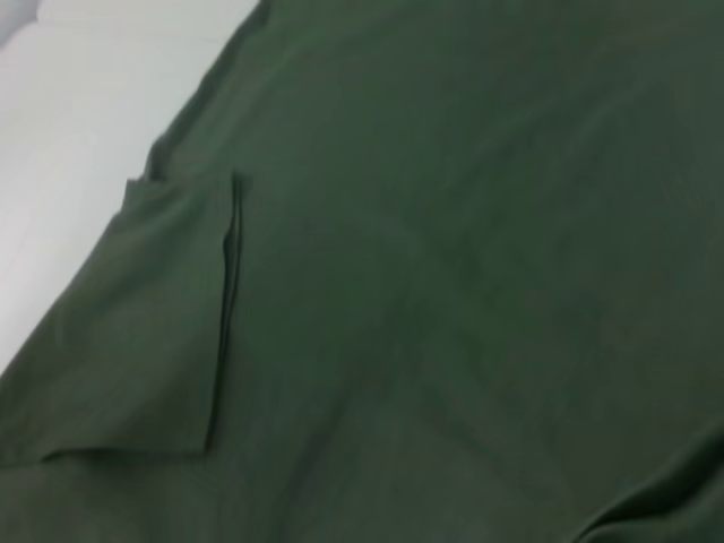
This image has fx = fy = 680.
In the depth comparison of the point at x=238, y=421 and the point at x=525, y=407, the closer one is the point at x=525, y=407.
The actual distance between the point at x=525, y=407 and the point at x=238, y=421 is close to one hundred fifty-one millimetres.
The point at x=644, y=171 sits three hundred twenty-five millimetres from the camera.
Measured from the camera, the point at x=75, y=510 is three hundred seventy-seven millimetres away.
The depth of the point at x=148, y=401 is three hundred eighty-eight millimetres.
From the camera's viewpoint, the closer of the point at x=370, y=385 and the point at x=39, y=371 is the point at x=370, y=385.
